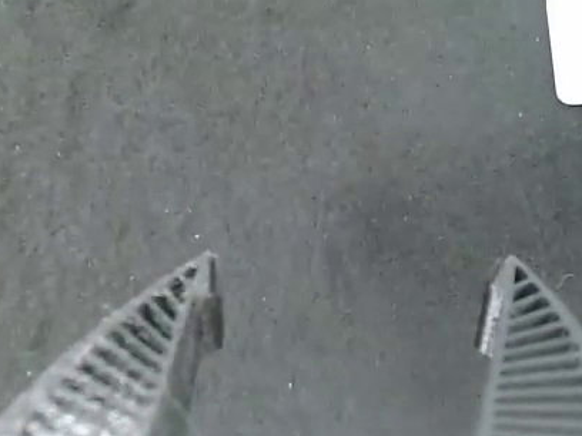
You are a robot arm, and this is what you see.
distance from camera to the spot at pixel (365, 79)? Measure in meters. Approximately 0.191 m.
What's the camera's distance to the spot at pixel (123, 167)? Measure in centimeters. Approximately 19.2 cm.
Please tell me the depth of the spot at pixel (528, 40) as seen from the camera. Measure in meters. Approximately 0.188 m.
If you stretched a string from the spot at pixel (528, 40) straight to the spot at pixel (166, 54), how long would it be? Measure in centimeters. Approximately 10.8 cm.
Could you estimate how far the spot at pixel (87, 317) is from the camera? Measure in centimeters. Approximately 18.2 cm.
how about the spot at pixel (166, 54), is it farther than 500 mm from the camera No.
